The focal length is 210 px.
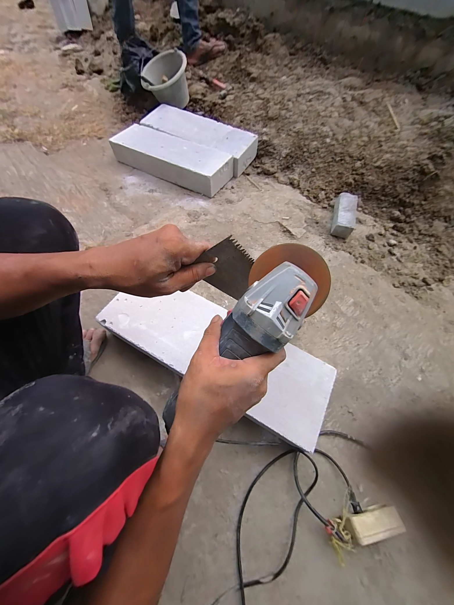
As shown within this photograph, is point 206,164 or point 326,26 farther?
point 326,26

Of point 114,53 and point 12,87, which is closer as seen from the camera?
point 12,87

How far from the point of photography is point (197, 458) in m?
0.216

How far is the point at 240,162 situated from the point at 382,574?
1.356 metres

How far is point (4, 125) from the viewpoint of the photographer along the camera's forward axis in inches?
43.60

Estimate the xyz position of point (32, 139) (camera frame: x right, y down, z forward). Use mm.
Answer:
(-997, -836, 1088)

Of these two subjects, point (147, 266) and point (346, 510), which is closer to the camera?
point (147, 266)

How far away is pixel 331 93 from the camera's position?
3.356 feet

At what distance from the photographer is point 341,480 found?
0.490 meters

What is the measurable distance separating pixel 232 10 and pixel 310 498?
234.3 cm

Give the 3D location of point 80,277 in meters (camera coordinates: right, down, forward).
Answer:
(-0.159, -0.027, 0.230)

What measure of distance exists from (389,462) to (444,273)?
71.0 centimetres

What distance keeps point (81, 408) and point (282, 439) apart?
49.3cm

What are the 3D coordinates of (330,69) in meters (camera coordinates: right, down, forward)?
(0.552, -1.243, 1.132)

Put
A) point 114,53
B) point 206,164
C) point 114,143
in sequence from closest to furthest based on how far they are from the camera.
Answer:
point 206,164 < point 114,143 < point 114,53

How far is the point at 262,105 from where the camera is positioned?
109.8 cm

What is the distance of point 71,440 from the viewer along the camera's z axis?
0.139m

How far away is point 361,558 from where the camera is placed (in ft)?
1.422

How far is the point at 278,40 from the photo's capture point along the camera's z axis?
1.224 metres

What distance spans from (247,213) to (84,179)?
2.590 feet

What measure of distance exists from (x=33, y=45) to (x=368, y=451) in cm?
310.8

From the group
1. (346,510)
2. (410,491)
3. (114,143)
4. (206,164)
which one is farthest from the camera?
(114,143)

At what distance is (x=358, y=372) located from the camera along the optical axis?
62.3 cm
